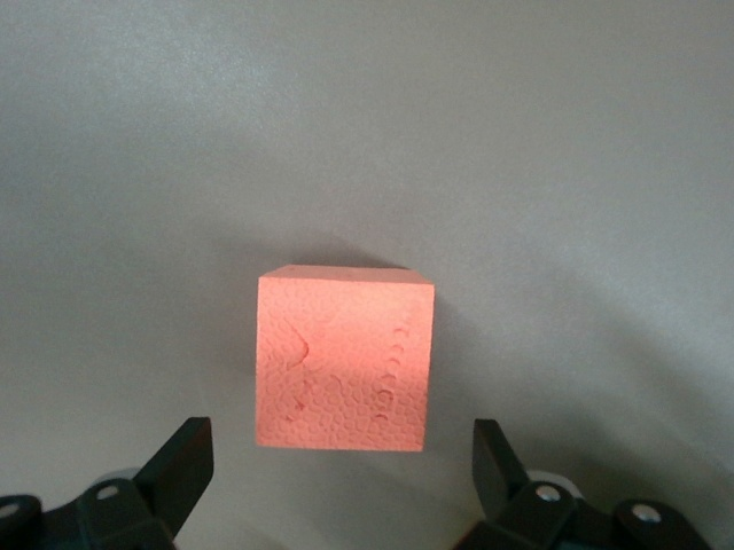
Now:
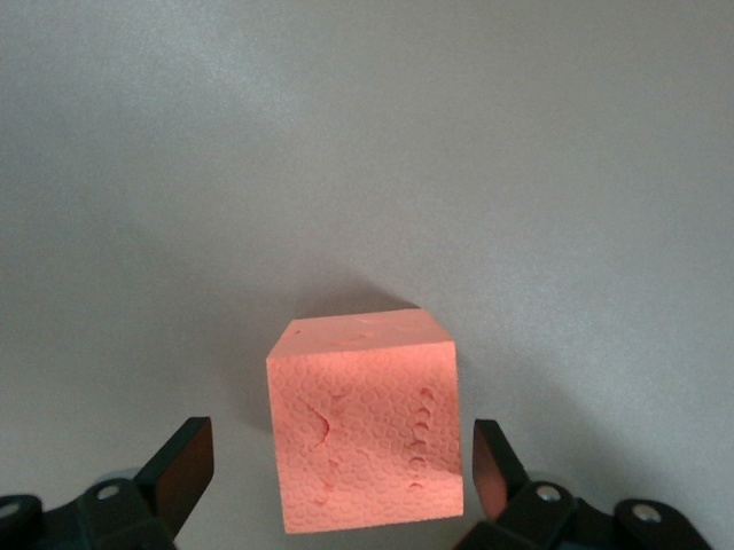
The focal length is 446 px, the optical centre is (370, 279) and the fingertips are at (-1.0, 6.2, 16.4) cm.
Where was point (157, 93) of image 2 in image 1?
[138, 82]
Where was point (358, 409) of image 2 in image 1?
[337, 336]
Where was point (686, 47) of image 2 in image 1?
out of view
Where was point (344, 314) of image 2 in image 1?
[335, 266]
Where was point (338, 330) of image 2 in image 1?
[328, 271]
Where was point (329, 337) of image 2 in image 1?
[319, 273]
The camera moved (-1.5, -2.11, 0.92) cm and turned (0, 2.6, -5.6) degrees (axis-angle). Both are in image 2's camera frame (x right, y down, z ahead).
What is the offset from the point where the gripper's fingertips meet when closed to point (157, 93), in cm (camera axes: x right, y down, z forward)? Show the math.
In image 1: (138, 82)
Lens distortion: small
With the camera's turn undone = (138, 82) rotated by (0, -2.6, 5.6) degrees = (133, 54)
Parallax in y = 54 − 93 = -39 px
Pixels from centre = 54 − 279 = -225 px
Depth = (focal length × move down − pixels from centre × move ahead) / parallax = (446 × (-2.11) − (-225) × 0.92) / (-39) = (-941.06 − (-207)) / (-39) = -734.06 / (-39) = 18.8 cm
Right of the camera ≈ -9.1 cm
Down from the camera ≈ -8.0 cm
From the fingertips = (right, down, depth) − fingertips = (-9.1, -8.0, 18.8) − (-1.0, 6.2, 16.4) = (-8.1, -14.2, 2.4) cm
Between the fingers? no
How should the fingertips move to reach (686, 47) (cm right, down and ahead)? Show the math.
In image 1: out of view, so can't triangulate
Estimated depth ≈ 19.1 cm
Right of the camera ≈ 13.7 cm
Down from the camera ≈ -10.1 cm
From the fingertips = (right, down, depth) − fingertips = (13.7, -10.1, 19.1) − (-1.0, 6.2, 16.4) = (14.7, -16.3, 2.7) cm
Between the fingers? no
